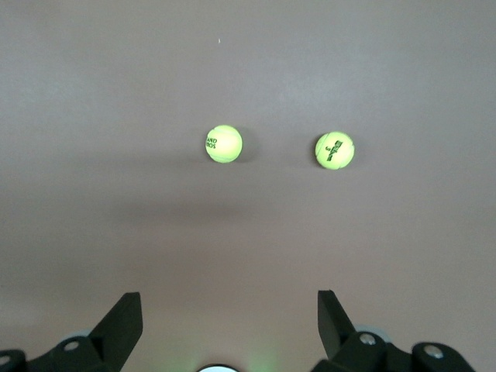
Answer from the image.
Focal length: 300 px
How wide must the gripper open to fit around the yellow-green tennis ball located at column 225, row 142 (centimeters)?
That'd be about 6.5 cm.
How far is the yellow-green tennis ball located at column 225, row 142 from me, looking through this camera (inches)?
The depth is 20.6 in.
